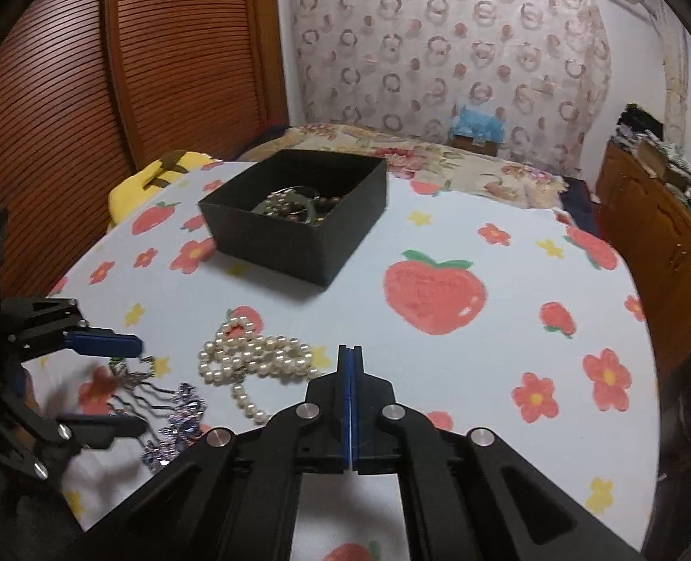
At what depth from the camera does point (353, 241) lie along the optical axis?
233 millimetres

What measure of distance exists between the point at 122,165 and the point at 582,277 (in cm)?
116.4

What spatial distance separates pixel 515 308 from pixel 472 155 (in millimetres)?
1200

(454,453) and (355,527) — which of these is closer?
(454,453)

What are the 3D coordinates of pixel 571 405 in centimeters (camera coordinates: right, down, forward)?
(14.7, 8.0, 12.6)

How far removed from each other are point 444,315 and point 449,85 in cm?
201.6

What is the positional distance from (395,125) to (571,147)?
4.366 ft

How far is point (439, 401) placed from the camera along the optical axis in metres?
0.15

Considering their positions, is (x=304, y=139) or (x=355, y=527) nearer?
(x=355, y=527)

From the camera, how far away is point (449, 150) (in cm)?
116.2

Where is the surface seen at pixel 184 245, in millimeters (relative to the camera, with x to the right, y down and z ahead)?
(-177, -39, 274)

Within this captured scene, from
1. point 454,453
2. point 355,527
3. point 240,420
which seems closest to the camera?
point 454,453

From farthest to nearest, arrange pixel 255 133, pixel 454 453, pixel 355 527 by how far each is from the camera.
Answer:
pixel 255 133, pixel 355 527, pixel 454 453

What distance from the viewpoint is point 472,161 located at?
1.08m

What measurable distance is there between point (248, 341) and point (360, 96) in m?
2.19

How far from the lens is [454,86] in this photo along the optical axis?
1.51m

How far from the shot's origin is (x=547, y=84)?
1.15m

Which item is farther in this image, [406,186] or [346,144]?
[346,144]

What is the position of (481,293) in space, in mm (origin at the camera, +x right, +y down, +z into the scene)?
(104, 10, 199)

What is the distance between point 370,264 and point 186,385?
164 mm

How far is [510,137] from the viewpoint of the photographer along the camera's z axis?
1.54 meters

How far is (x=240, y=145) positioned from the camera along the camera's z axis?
1.15 meters

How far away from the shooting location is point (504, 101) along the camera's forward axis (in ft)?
4.63
